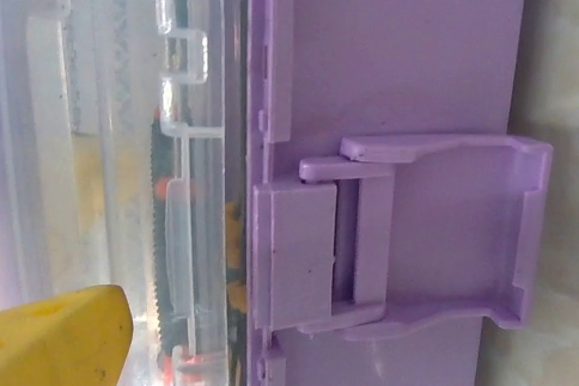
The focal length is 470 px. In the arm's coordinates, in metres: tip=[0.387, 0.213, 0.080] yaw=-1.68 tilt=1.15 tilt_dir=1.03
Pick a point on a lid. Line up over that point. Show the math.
Lid: pixel (65, 175)
Where the gripper would land: (534, 271)
Error right in the picture ≈ -0.056 m
Error up in the picture ≈ 0.023 m
Picture right, in the arm's axes = (cos(yaw), sin(yaw)) = (cos(-1.68), sin(-1.68)) = (-0.109, -0.994)
Picture up, in the arm's axes = (-sin(yaw), cos(yaw)) = (0.994, -0.109)
Move = error right · picture right + error up · picture up = -0.056 · (-0.109, -0.994) + 0.023 · (0.994, -0.109) = (0.029, 0.053) m
Target = tip + move = (0.387, 0.213) + (0.029, 0.053) = (0.416, 0.266) m
Length of the move = √(0.029² + 0.053²) = 0.060 m
Already lined up (within 0.02 m)? 0.060 ≥ 0.02, so no
